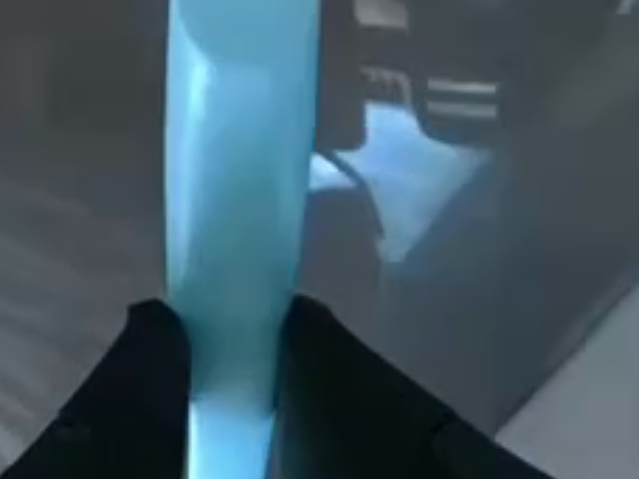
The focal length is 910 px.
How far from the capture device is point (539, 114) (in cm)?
13.1

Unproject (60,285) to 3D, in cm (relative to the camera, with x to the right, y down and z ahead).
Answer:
(-3.9, 0.7, 13.4)

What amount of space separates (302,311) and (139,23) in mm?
44

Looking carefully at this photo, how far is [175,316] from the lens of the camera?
0.320ft

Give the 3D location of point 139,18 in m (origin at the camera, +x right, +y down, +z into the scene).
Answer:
(-0.024, -0.029, 0.117)

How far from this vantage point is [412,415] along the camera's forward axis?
7.9 cm

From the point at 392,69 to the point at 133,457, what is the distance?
0.244 feet

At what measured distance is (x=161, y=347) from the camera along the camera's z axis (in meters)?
0.090

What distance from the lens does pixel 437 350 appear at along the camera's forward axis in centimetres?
14.8

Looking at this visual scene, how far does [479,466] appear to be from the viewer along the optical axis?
71 mm

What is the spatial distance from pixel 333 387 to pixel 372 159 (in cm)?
5.4

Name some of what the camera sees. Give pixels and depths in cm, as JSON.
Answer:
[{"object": "light blue spoon", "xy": [240, 156], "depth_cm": 8.7}]

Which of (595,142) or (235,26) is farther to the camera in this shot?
(595,142)

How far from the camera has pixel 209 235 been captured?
9.1 cm

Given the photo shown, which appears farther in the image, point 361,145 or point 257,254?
point 361,145

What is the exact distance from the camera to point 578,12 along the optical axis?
0.412ft

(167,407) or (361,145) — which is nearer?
(167,407)
